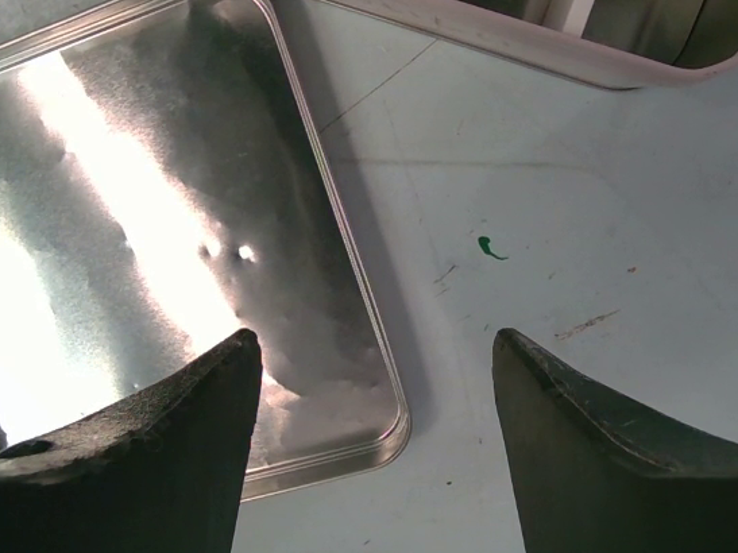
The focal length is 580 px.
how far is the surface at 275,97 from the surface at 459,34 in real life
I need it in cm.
6.5
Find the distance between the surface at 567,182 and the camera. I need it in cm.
20.1
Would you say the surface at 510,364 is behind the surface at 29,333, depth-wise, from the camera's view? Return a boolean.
false
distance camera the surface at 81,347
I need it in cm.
23.3
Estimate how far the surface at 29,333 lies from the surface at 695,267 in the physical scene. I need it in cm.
25.6
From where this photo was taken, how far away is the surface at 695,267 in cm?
20.4
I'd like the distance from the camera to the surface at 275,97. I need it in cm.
20.0
